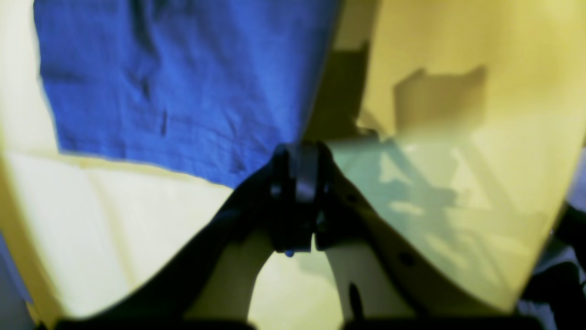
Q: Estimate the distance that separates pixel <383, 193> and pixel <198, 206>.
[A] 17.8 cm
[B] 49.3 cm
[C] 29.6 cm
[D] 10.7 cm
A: A
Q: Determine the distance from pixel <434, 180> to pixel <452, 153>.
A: 2.1 cm
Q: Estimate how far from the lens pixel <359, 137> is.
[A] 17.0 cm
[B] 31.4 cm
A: A
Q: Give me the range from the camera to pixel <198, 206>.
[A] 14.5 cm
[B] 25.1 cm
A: B
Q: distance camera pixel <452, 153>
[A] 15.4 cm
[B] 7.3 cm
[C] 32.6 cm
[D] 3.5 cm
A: A
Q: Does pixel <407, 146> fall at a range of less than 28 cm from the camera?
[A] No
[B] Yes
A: B
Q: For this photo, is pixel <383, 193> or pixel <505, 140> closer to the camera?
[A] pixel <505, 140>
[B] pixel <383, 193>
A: A
